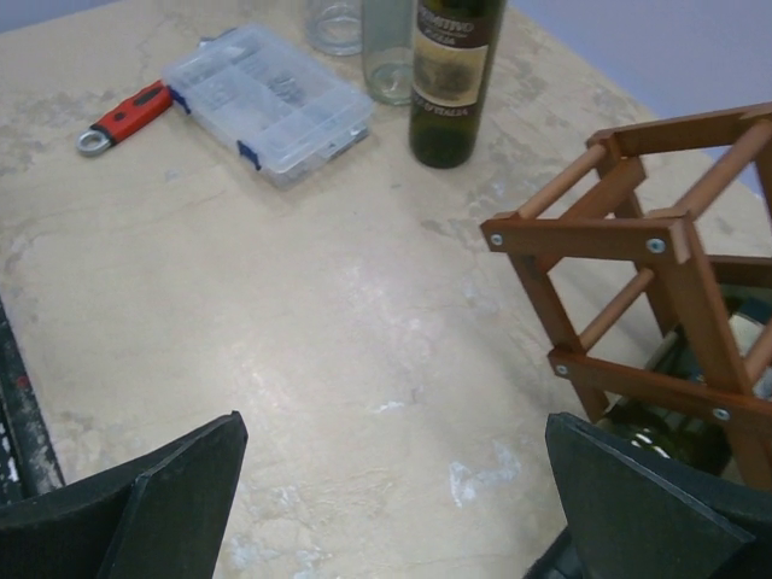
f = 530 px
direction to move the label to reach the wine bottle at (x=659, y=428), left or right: right
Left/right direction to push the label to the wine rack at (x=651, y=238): right.
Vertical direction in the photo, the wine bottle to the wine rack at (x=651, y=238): up.
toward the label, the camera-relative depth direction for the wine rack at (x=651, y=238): farther
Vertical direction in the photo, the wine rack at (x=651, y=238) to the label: up.
